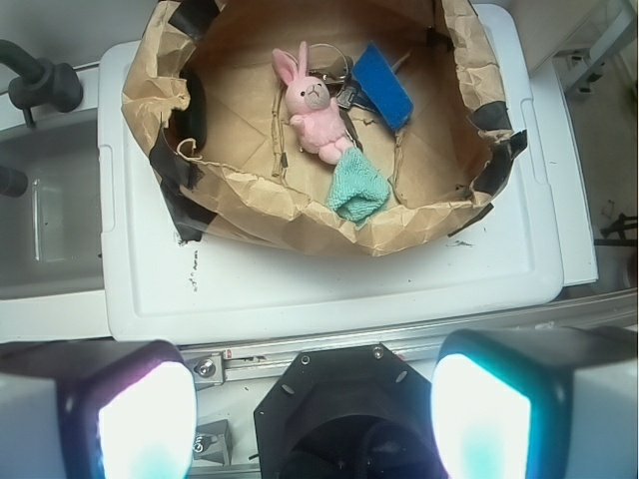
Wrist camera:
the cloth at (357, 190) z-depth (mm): 259
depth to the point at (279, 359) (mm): 285
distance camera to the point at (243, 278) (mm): 291
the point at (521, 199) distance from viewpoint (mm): 291
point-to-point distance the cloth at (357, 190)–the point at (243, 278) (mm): 125
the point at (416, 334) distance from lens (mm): 283
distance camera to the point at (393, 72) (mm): 293
